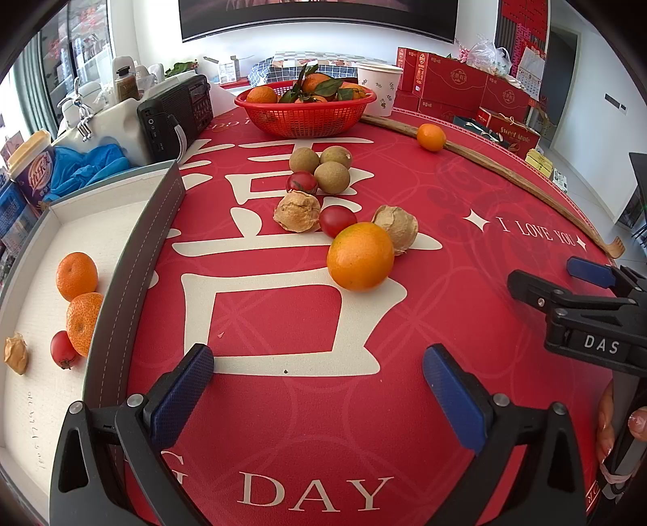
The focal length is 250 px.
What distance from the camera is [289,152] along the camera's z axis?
0.228 metres

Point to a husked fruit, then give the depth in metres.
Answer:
[395,229], 0.132 metres

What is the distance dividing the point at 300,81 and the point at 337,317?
24.8cm

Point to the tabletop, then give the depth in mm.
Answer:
[283,425], 94 mm

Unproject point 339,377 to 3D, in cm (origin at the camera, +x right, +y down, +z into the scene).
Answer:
(1.0, 4.6, 10.7)

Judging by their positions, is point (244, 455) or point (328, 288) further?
point (328, 288)

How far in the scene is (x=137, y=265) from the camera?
0.120m

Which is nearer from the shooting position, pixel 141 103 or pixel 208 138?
pixel 141 103

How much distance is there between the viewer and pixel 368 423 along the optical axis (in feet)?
0.307

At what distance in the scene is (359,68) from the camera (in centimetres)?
26.0

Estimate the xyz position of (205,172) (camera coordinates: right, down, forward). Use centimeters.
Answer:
(-11.0, -10.4, 21.3)

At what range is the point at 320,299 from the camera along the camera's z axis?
0.131m

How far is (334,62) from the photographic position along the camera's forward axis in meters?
1.013

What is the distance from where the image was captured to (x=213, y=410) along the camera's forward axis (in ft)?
0.314

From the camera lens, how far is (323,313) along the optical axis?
12.6 cm

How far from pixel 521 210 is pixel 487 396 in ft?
0.759

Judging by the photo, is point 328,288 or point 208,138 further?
point 208,138

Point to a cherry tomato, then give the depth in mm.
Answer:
(337, 221), 143 mm

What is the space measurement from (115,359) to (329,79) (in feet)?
0.985

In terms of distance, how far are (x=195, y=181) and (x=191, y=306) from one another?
0.139m
